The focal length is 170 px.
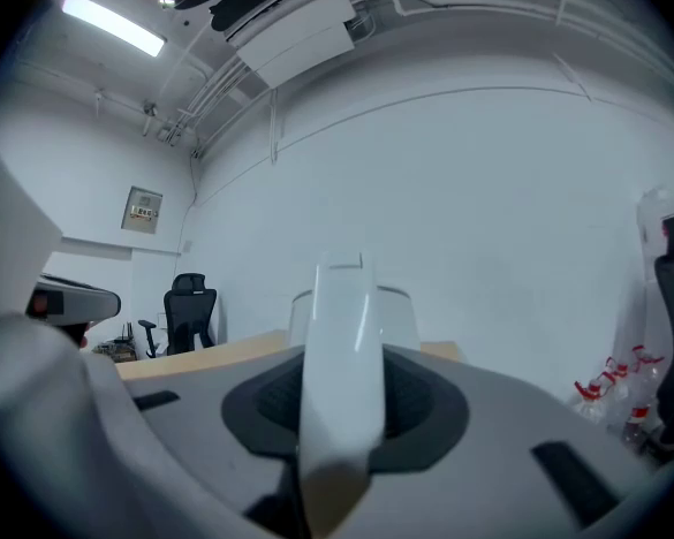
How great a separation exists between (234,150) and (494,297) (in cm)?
247.9

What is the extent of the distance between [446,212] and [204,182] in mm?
2641

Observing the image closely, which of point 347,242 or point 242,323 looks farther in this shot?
point 242,323

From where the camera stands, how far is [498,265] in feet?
1.828

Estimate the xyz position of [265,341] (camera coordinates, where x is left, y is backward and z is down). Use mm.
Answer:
(358, -818, 360)

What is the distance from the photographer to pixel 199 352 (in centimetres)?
59.4

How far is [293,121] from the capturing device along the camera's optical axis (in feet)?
3.833

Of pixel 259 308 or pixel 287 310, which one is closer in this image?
pixel 287 310

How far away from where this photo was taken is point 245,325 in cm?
123.7

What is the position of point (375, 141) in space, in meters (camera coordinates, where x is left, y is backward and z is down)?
(-0.206, -0.827, -0.723)

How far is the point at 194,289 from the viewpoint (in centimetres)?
116.2

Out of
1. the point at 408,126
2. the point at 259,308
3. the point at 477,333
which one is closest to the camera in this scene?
the point at 477,333

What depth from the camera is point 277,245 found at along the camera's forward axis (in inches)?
43.73

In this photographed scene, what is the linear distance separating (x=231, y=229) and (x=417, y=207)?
1.468 meters

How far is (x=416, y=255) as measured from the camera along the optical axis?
0.723m

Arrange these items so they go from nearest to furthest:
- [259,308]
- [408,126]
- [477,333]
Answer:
[477,333] < [408,126] < [259,308]

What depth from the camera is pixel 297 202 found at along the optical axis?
1050mm

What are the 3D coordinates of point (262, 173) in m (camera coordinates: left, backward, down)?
(0.618, -1.255, -0.772)

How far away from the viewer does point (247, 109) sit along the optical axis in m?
1.400

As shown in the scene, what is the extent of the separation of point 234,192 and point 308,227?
101.0 centimetres

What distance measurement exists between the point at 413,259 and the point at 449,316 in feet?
0.962

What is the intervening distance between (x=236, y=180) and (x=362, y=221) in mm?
1377
